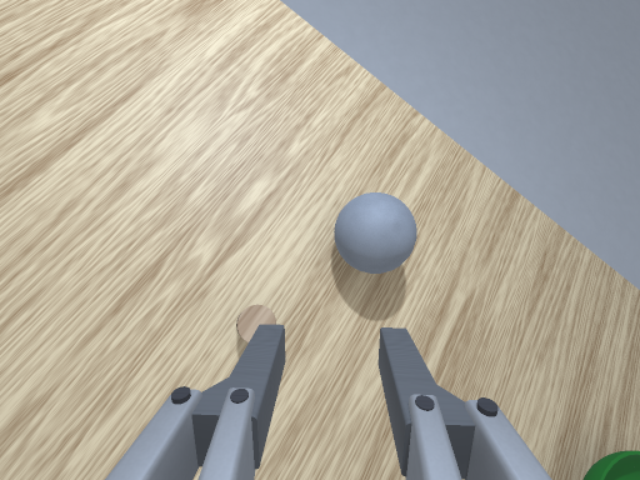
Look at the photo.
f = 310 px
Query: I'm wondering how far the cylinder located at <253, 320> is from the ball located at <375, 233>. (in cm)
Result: 10.8
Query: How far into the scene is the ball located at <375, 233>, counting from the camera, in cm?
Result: 22.3
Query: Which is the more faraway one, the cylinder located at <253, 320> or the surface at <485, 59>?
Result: surface at <485, 59>
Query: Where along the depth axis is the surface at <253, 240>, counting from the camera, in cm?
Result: 26.1
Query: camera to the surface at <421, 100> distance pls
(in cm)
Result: 144.9
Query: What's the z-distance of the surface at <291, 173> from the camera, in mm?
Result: 286
